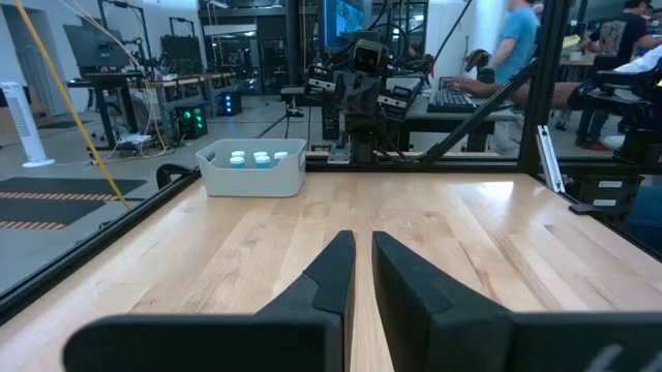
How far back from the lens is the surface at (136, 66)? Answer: 378 centimetres
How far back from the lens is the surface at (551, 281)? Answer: 37 centimetres
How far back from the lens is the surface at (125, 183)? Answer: 308 centimetres
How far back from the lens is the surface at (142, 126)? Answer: 414 centimetres
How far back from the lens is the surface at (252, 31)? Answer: 488 centimetres
